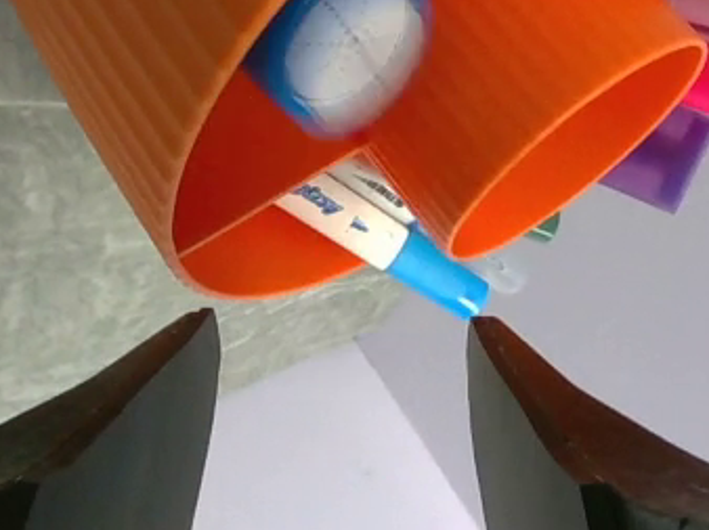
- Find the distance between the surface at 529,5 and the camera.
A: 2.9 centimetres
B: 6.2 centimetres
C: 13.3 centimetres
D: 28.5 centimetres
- C: 13.3 centimetres
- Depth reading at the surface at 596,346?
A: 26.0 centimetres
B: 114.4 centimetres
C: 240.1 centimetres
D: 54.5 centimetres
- D: 54.5 centimetres
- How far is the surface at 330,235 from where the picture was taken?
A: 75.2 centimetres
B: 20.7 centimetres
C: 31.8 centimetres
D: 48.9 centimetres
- B: 20.7 centimetres
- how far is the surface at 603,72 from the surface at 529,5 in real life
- 1.7 centimetres.
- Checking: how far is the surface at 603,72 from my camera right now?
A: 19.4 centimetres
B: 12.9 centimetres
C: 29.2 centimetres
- B: 12.9 centimetres
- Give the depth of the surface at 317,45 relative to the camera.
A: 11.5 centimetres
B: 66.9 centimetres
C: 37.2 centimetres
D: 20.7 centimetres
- A: 11.5 centimetres
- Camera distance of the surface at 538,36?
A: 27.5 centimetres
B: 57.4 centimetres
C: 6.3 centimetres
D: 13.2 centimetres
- D: 13.2 centimetres
